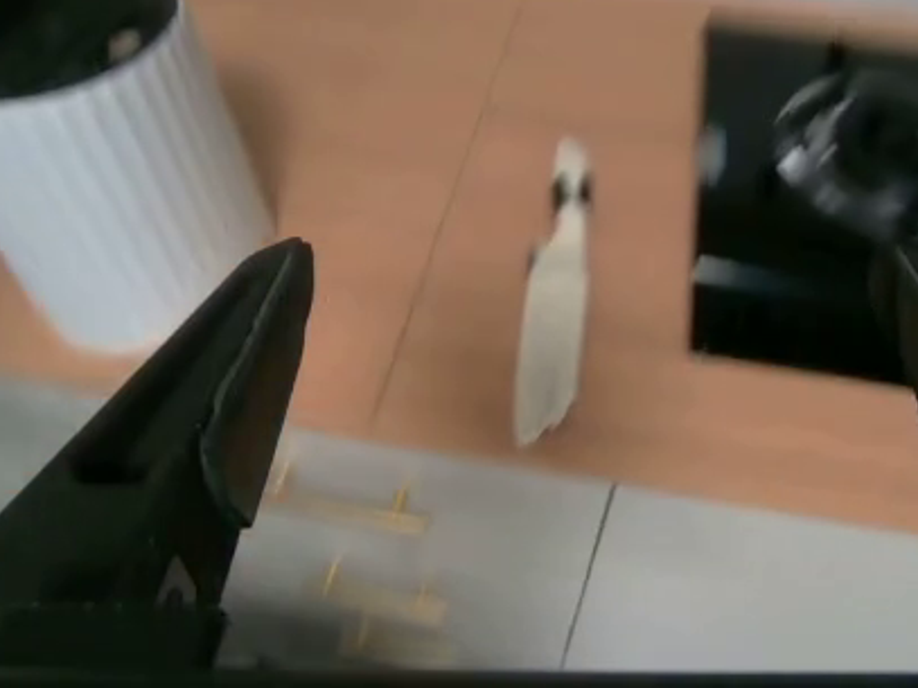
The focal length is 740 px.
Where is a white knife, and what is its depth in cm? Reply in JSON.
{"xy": [553, 323], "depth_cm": 49.7}
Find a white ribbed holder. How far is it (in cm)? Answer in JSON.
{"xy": [98, 168], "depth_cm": 36.9}
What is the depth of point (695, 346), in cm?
50.4
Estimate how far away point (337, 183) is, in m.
0.585
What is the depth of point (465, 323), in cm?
50.9
